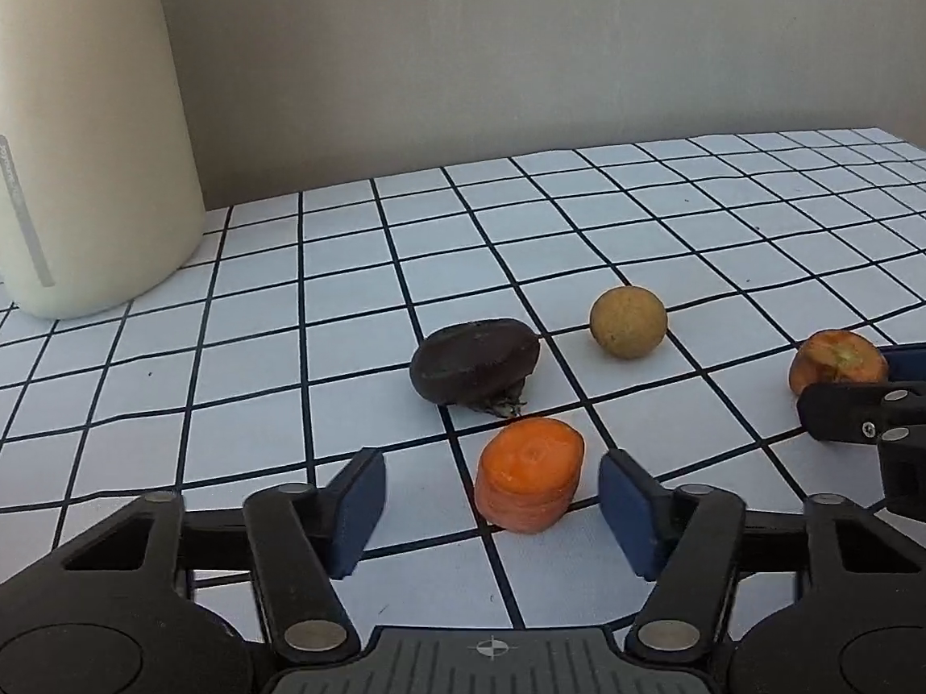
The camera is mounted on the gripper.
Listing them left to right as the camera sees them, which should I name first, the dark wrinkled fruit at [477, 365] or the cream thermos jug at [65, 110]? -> The cream thermos jug
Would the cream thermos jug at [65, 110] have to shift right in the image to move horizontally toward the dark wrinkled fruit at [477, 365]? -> Yes
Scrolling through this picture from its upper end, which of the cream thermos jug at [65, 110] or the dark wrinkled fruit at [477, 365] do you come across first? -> The cream thermos jug
